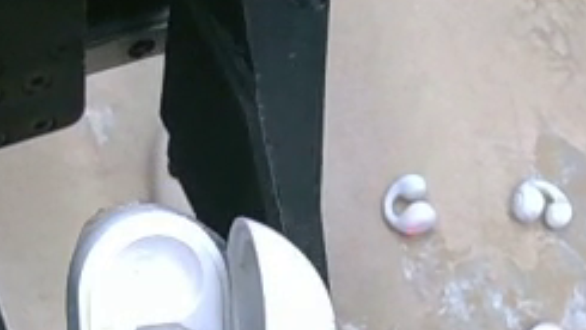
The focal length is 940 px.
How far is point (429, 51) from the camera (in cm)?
46.3
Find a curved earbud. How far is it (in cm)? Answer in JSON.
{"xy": [417, 218], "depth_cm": 42.9}
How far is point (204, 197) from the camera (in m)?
0.184
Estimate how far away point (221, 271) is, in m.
0.151
